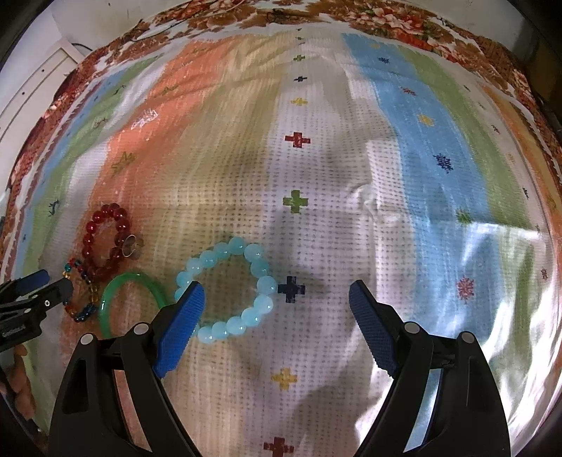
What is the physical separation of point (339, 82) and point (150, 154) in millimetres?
217

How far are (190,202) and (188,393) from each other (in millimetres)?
139

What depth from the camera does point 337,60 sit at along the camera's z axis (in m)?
0.221

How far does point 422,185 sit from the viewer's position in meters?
0.143

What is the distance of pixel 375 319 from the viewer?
8.1 centimetres

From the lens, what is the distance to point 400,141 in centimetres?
15.6

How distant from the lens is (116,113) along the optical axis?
23.2cm

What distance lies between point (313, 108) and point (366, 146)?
0.216 ft

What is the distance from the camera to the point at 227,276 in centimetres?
13.1

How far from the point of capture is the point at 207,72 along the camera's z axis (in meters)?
0.235

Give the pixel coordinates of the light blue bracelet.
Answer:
[228,288]

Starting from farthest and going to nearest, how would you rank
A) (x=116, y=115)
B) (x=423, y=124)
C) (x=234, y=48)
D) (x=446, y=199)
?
(x=234, y=48)
(x=116, y=115)
(x=423, y=124)
(x=446, y=199)

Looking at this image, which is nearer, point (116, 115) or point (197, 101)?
point (197, 101)

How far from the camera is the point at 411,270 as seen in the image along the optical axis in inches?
4.88

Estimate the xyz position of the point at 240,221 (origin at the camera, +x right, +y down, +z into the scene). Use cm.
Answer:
(-2.7, -0.6, 14.3)

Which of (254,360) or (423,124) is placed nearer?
(254,360)

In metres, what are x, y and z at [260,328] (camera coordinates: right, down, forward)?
(-0.012, 0.058, 0.119)

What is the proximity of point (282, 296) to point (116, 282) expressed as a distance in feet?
0.435

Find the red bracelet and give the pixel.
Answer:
(105, 239)
